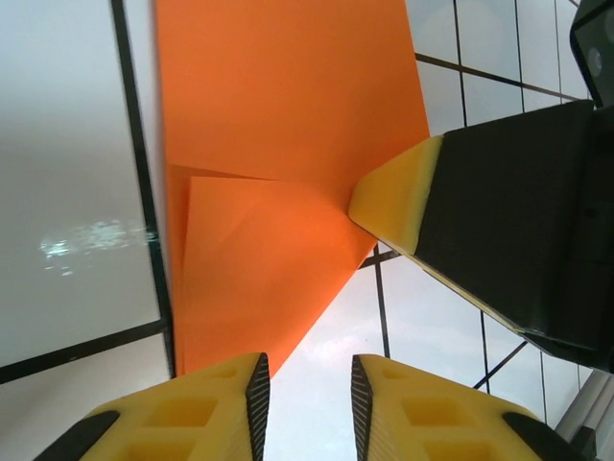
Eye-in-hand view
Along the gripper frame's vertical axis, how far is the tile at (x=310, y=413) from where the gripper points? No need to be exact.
It's 6 cm down.
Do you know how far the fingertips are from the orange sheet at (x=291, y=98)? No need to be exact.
Around 10 cm, I'd say.
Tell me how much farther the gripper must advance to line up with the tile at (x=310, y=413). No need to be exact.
3 cm ahead.
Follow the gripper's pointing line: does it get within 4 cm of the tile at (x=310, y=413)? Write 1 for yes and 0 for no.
0
